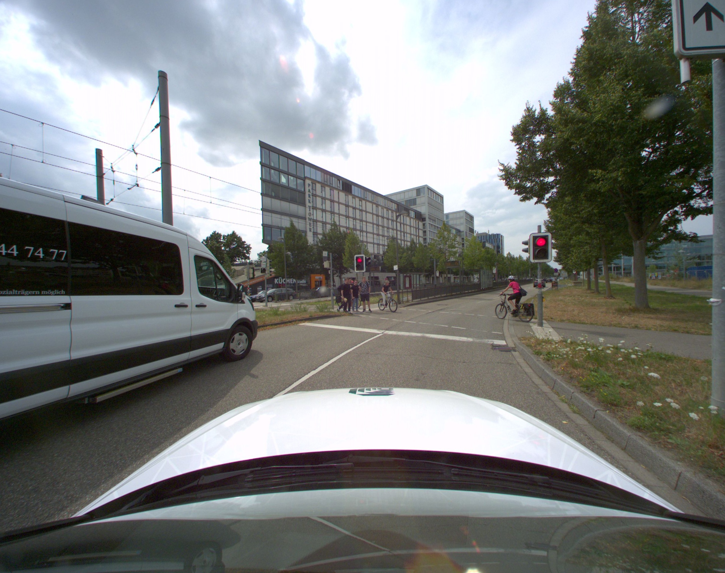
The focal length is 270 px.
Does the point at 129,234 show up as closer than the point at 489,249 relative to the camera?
Yes

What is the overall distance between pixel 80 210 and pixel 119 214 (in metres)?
0.38

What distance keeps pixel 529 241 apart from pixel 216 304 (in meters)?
9.55

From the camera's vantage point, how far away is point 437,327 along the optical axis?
916 cm

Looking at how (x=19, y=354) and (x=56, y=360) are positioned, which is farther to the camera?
(x=56, y=360)

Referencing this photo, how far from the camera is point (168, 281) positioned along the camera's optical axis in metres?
3.82

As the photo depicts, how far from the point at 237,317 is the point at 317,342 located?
2185 mm

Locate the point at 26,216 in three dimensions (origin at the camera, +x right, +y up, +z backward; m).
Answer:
(-3.00, 0.59, -2.38)

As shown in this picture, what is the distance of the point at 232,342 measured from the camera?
5239 mm

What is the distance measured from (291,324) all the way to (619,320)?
39.1 ft

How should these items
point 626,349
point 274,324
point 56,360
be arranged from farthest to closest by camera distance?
1. point 274,324
2. point 626,349
3. point 56,360

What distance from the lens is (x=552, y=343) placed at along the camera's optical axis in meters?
6.13

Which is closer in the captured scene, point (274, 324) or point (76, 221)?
point (76, 221)

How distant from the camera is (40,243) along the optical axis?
2.42 m

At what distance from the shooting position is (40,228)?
2553 mm

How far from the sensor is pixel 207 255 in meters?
4.66

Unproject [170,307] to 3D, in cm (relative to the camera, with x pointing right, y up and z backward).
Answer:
(-278, -32, -383)

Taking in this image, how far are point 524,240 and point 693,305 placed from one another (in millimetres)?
12324

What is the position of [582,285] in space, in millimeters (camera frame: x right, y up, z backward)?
(36284, -97, -45729)

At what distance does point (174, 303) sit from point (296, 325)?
605cm

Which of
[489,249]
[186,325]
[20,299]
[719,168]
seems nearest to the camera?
[20,299]

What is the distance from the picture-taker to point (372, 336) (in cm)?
774

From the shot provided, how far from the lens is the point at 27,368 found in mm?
2401
